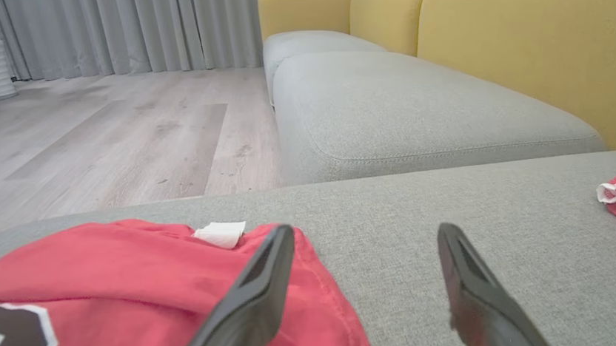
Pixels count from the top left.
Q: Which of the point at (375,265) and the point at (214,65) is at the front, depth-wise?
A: That would be the point at (375,265).
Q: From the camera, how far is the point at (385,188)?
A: Close to 14 in.
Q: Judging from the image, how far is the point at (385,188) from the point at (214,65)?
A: Best guess: 134 in.
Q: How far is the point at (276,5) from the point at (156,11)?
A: About 48 in.
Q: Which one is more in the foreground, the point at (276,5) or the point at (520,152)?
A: Pretty sure it's the point at (520,152).
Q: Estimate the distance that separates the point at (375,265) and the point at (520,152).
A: 18 in or so.
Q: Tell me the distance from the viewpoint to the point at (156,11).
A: I'd estimate 128 in.
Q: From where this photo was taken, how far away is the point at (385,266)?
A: Around 9 in.
